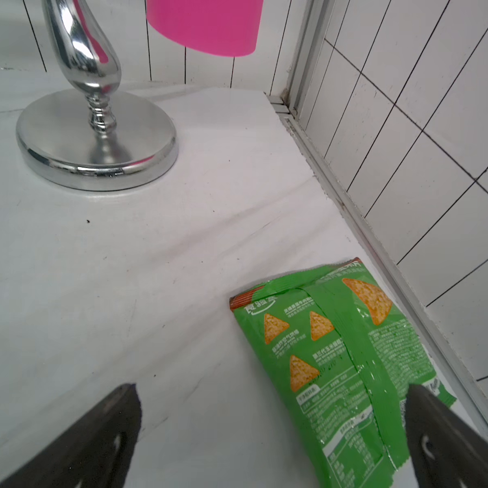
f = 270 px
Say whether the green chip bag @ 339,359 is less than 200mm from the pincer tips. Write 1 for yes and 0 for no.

1

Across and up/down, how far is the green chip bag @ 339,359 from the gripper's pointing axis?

right 44mm, down 59mm

